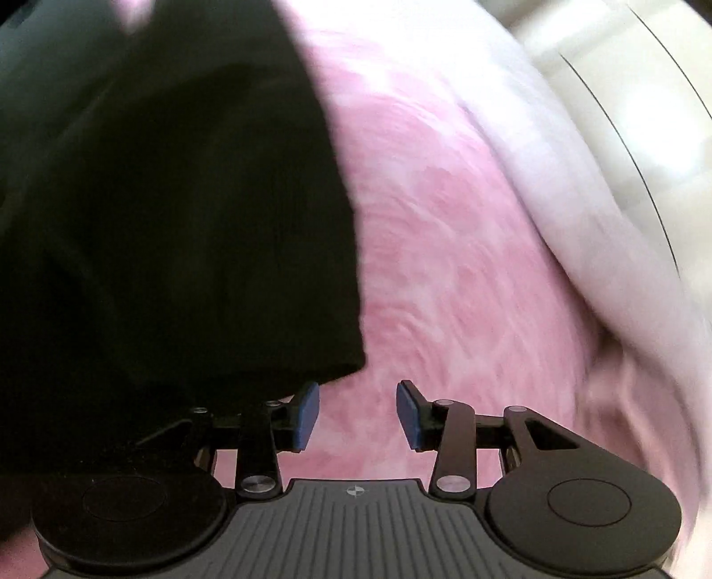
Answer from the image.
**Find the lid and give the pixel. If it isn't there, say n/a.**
n/a

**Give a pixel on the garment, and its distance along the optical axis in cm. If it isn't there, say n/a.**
x=187, y=223, 18 cm

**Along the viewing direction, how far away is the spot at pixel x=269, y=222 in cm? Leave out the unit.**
22

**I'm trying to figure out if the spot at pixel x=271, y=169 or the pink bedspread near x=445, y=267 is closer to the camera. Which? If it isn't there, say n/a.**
spot at pixel x=271, y=169

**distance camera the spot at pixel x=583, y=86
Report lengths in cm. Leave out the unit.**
112

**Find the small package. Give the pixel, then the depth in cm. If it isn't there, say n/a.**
n/a

